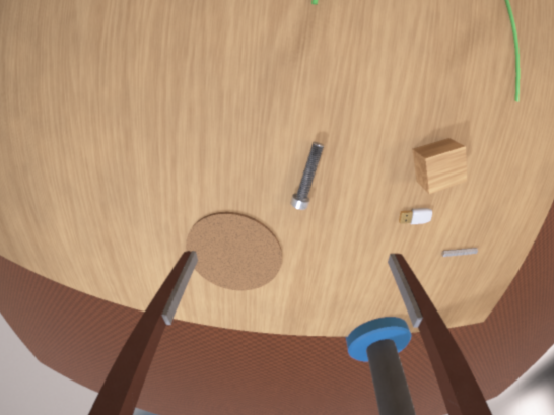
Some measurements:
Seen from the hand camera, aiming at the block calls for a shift up.
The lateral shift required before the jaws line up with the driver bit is nineteen centimetres to the right.
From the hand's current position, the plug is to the right.
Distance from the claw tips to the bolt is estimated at eleven centimetres.
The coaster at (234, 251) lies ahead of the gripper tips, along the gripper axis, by eleven centimetres.
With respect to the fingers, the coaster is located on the left.
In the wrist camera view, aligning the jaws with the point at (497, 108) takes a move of twenty centimetres to the right and six centimetres up.
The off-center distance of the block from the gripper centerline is twelve centimetres to the right.
